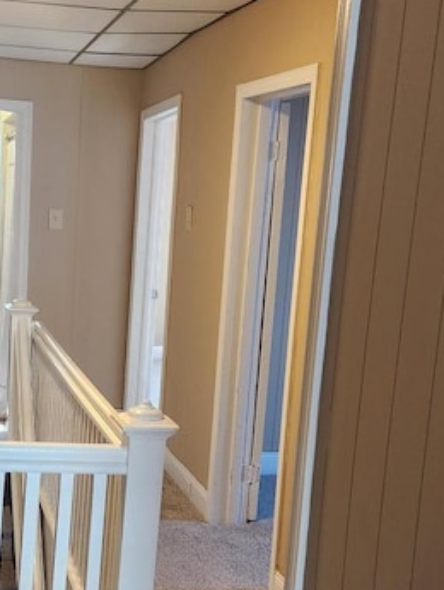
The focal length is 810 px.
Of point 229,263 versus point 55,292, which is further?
point 55,292

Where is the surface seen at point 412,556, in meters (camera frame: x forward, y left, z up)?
(1.06, -0.25, -0.34)

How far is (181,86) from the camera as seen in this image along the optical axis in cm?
445

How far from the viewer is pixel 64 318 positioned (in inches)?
205

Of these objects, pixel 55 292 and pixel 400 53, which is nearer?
pixel 400 53

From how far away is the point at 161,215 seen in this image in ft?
17.1

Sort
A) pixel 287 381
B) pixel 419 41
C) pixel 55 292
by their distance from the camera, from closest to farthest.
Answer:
pixel 419 41, pixel 287 381, pixel 55 292

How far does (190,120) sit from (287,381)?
71.4 inches

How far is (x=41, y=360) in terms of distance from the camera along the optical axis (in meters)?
3.51

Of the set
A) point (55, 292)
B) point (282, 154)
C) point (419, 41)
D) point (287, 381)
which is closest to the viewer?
point (419, 41)

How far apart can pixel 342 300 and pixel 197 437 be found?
9.21ft

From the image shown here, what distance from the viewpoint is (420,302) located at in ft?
3.59

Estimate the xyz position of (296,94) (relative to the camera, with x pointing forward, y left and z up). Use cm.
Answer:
(330, -28, 78)

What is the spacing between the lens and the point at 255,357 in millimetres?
3683

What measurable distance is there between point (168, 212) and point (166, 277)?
0.50m

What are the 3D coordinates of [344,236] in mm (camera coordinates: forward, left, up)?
(1319, -188, 90)

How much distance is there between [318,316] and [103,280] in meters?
4.05

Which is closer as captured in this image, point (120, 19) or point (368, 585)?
point (368, 585)

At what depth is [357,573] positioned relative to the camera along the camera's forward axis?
1.19 m

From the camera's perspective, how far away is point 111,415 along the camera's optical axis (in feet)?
7.74

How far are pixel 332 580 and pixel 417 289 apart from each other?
1.62 feet

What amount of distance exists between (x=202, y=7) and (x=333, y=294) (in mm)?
2661

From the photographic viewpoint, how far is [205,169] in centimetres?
403
